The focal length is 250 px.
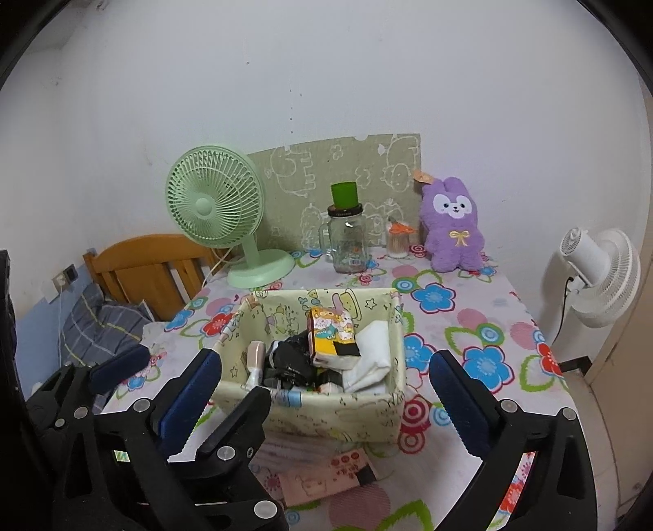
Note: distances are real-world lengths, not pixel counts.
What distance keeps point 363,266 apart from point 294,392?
373mm

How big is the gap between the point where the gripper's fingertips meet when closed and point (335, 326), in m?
0.151

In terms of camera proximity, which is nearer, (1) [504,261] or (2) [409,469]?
(2) [409,469]

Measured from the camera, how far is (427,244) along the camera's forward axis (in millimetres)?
505

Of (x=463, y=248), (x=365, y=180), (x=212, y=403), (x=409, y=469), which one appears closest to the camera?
(x=409, y=469)

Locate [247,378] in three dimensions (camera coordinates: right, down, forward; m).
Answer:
(-0.096, 0.123, 0.286)

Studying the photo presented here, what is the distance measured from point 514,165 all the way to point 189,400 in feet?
2.407

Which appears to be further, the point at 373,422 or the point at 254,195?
the point at 254,195

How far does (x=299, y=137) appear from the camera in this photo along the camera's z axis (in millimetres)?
535

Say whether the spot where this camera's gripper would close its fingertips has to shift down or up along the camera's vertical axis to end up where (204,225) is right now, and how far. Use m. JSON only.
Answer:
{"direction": "up", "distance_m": 0.141}

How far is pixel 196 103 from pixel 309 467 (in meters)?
0.808

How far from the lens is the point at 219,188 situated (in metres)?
0.394

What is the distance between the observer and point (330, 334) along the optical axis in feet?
0.862

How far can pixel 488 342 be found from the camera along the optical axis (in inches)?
11.98

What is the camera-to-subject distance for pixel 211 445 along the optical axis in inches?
2.76

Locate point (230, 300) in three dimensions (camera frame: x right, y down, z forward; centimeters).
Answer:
(-20.2, 4.5, 51.5)

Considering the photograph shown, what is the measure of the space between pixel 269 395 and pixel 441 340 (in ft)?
0.962

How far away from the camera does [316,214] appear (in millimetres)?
633

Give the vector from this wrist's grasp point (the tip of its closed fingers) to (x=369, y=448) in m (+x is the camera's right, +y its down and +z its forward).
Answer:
(0.046, 0.139, 0.088)

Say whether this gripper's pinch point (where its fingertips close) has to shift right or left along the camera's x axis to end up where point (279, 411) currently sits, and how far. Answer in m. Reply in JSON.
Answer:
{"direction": "left", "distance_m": 0.042}

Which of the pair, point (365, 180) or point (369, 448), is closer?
point (369, 448)

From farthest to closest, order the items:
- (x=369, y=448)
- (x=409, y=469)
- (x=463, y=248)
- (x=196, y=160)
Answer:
(x=463, y=248) → (x=196, y=160) → (x=369, y=448) → (x=409, y=469)

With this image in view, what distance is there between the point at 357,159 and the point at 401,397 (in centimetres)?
52.6

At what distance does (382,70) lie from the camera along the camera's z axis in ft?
1.350

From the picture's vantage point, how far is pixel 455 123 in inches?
17.51

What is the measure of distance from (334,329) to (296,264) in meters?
0.366

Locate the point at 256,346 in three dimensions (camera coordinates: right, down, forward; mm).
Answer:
(-80, 78, 280)
